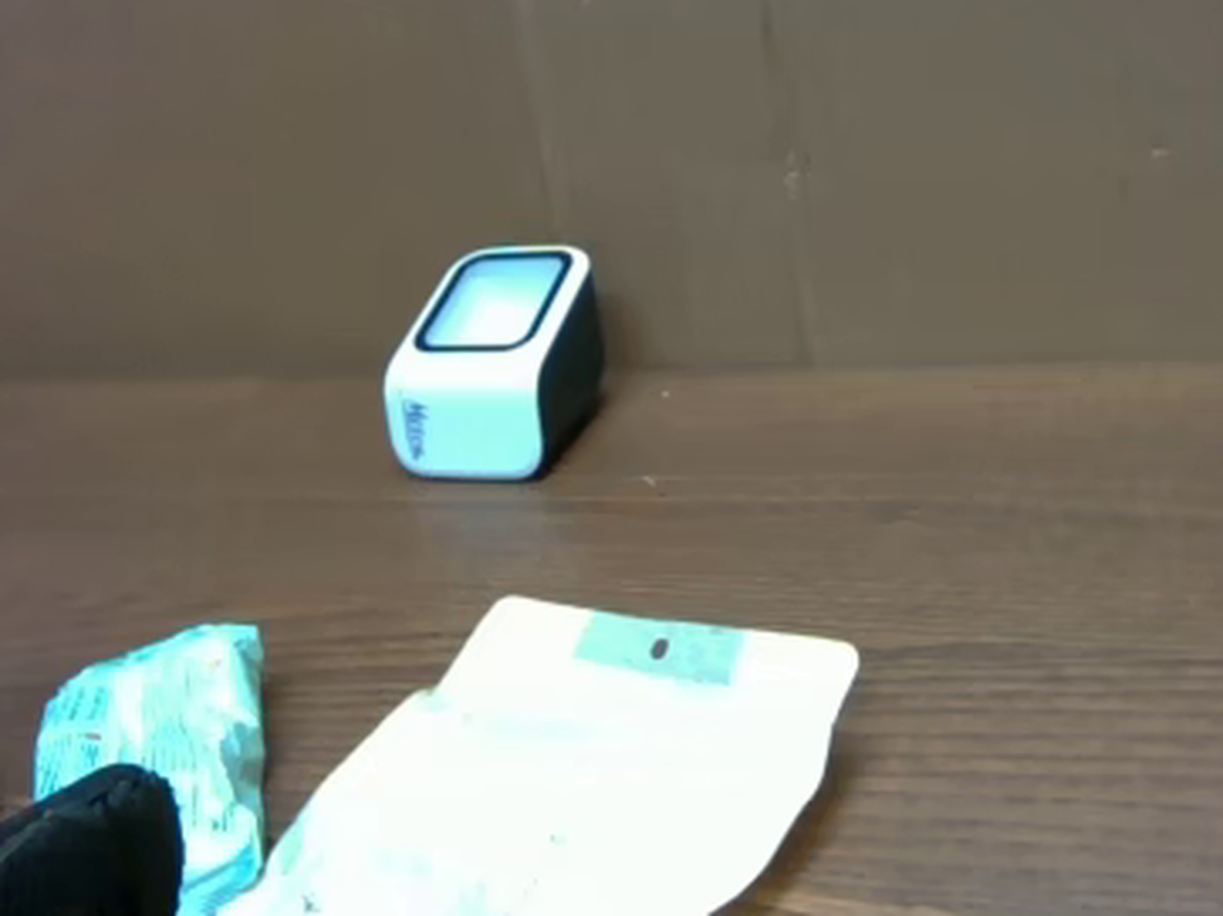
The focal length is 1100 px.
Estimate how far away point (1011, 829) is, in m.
0.32
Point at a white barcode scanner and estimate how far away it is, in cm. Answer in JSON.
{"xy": [498, 366], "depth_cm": 54.7}
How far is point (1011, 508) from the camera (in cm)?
47.9
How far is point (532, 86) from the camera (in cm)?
62.1
